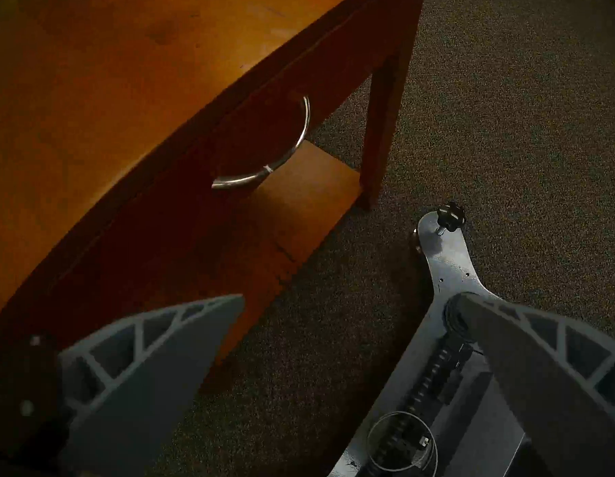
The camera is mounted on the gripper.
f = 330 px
Determine whether the point at (x=235, y=120) or the point at (x=93, y=351) is closer to the camera. -> the point at (x=93, y=351)
distance from camera to the point at (x=369, y=5) (mm)? -> 255 mm
What's the camera depth reading for the point at (x=92, y=150) (mm)? -> 187 mm
